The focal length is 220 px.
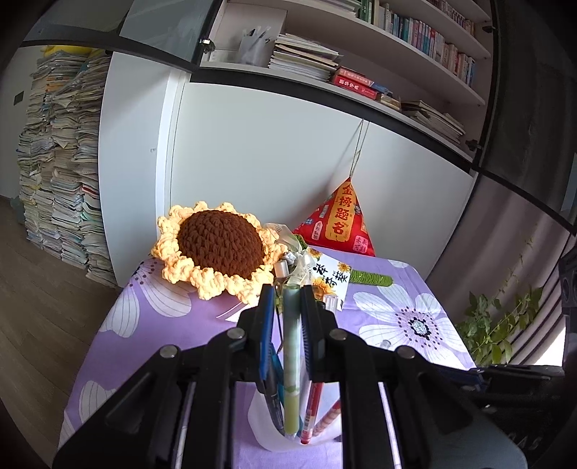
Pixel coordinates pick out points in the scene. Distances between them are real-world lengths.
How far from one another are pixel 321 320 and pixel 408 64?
3.002ft

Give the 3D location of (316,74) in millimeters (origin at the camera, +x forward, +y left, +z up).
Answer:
(503, -75, 458)

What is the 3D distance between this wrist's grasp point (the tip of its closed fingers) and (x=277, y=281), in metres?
0.193

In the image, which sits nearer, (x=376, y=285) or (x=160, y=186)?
(x=376, y=285)

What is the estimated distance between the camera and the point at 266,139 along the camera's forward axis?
1.771 ft

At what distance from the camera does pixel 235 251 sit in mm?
285

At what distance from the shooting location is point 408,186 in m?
0.634

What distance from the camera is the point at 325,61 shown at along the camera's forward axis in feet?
1.579

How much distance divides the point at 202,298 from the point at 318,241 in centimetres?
34.9

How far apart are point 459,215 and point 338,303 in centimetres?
75.8

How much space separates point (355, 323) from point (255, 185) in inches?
17.58

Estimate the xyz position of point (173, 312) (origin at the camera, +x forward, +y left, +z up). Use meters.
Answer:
(0.241, 0.148, -0.098)

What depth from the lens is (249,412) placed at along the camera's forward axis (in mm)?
162

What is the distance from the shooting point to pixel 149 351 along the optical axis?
18.3 centimetres

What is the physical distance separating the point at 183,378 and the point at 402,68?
102.3 centimetres

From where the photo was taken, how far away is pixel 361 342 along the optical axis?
72 millimetres

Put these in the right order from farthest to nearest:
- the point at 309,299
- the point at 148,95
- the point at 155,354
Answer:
the point at 148,95 → the point at 309,299 → the point at 155,354

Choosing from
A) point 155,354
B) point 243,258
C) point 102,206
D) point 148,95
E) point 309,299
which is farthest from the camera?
point 102,206

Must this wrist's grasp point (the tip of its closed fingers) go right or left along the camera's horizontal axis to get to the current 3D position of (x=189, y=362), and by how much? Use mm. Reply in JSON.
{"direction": "left", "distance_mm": 37}

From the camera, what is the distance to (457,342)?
0.969 ft

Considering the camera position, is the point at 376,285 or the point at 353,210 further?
the point at 353,210

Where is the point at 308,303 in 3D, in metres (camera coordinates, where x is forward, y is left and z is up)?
(0.102, -0.009, -0.032)

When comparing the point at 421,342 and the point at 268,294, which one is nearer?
the point at 268,294

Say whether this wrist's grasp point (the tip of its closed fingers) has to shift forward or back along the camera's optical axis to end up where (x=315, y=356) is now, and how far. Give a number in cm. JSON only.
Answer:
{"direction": "back", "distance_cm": 5.7}

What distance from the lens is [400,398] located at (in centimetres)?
5.1

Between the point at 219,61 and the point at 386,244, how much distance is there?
0.818m

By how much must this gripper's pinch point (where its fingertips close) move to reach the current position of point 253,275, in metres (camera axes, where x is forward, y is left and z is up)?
(0.168, 0.050, -0.020)
